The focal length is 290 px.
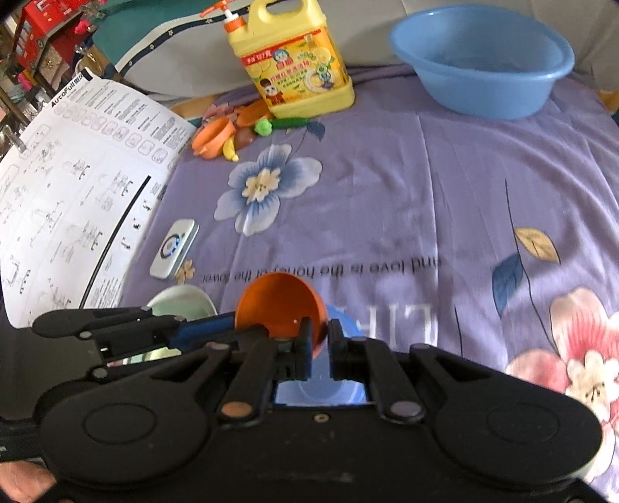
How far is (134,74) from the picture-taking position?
0.529 m

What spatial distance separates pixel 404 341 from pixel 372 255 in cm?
9.1

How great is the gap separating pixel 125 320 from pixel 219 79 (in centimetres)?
55.4

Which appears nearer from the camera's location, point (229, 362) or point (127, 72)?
point (229, 362)

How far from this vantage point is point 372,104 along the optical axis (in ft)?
1.341

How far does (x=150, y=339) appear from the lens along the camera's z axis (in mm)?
149

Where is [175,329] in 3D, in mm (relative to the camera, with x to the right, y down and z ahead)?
(-90, 46, 158)

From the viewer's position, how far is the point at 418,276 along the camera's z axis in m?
0.248

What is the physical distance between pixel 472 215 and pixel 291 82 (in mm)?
331

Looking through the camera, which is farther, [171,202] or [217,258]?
[171,202]

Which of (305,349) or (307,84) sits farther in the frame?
(307,84)

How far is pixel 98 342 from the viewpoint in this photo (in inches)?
4.71

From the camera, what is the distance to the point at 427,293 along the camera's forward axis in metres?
0.237

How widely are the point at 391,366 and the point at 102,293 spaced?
1.853ft

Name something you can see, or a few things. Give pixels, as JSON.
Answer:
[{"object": "printed instruction sheet", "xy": [69, 193]}, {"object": "pale blue plate", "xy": [344, 321]}]

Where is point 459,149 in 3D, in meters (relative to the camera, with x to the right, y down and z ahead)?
(0.168, -0.129, 0.302)

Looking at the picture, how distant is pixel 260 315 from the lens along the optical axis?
0.577ft

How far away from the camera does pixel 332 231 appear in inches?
12.27
